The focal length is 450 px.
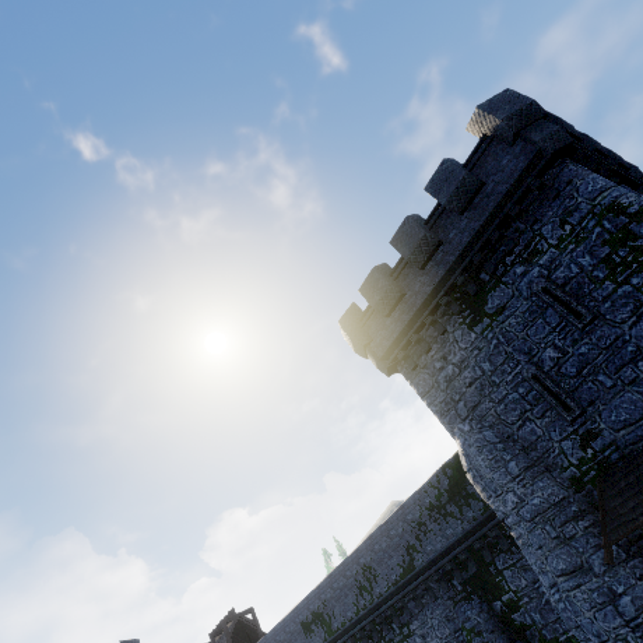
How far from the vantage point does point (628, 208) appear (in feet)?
45.2

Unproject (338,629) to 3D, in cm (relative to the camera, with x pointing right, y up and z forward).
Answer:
(77, -1711, 2600)

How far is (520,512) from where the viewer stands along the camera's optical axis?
1536cm

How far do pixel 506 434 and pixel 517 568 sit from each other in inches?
268

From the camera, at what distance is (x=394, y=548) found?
2316cm

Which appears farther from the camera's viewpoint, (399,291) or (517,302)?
(399,291)

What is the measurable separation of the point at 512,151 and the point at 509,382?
783 centimetres

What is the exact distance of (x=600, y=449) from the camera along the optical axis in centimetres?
1434

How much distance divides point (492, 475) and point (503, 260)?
7.37 meters

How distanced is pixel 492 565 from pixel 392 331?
34.7ft

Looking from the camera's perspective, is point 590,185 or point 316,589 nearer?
point 590,185

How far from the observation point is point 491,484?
16.1 meters

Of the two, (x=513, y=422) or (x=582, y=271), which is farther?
(x=513, y=422)

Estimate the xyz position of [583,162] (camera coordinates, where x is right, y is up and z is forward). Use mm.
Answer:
(8351, 5197, 15323)

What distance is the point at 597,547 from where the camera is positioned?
550 inches

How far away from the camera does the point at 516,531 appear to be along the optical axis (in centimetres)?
1556

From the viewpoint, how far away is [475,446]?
660 inches

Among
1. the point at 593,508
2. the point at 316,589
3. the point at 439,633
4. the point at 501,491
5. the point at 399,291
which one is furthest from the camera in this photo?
the point at 316,589

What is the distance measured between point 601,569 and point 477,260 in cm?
982

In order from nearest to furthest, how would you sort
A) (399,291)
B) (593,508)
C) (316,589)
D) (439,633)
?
1. (593,508)
2. (399,291)
3. (439,633)
4. (316,589)

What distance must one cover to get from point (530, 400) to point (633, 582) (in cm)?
523

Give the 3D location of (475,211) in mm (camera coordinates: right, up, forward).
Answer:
(5422, 4001, 16635)

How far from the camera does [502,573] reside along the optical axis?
19752mm
